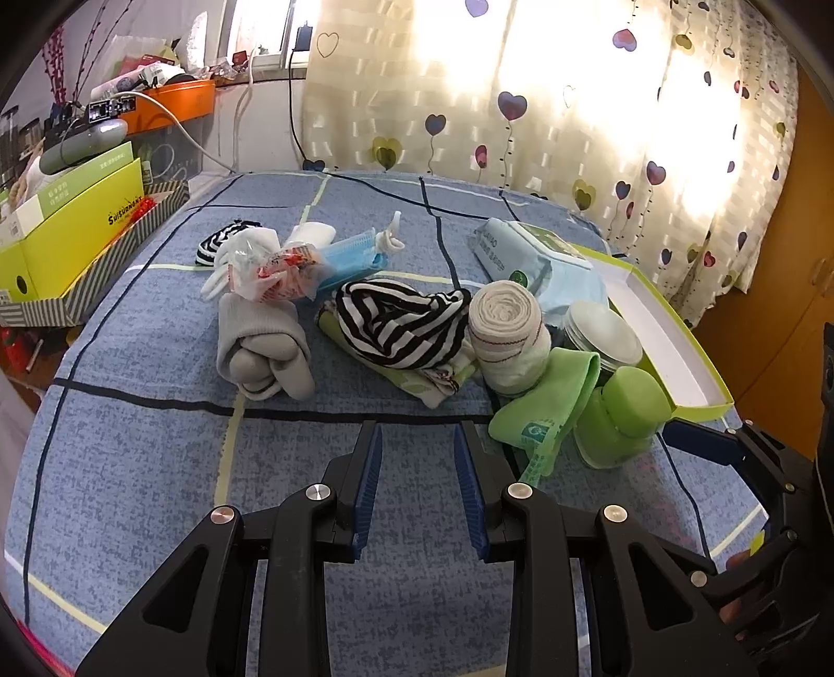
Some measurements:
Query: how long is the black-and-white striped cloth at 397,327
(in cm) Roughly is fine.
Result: 8 cm
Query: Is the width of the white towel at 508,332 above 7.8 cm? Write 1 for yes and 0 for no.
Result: 0
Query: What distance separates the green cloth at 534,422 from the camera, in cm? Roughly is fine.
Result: 16 cm
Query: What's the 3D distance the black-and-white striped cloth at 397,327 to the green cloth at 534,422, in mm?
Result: 90 mm
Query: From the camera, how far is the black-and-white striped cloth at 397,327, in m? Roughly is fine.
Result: 0.18 m
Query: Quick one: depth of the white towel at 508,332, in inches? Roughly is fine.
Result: 7 in
